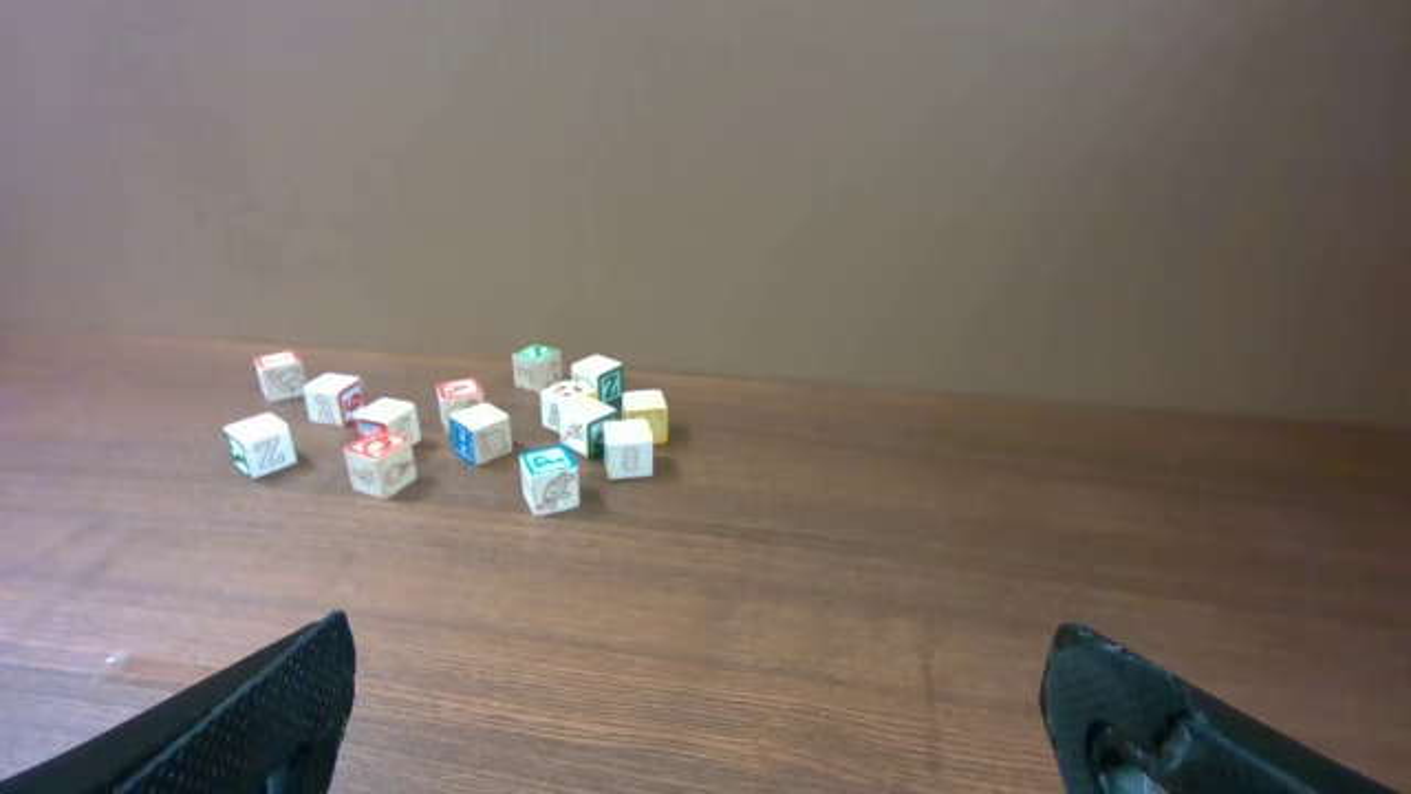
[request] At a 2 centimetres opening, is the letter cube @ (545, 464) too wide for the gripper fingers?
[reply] yes
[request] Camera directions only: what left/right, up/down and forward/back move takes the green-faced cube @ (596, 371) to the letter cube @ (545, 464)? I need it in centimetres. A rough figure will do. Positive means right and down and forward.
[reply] [-1, 6, -12]
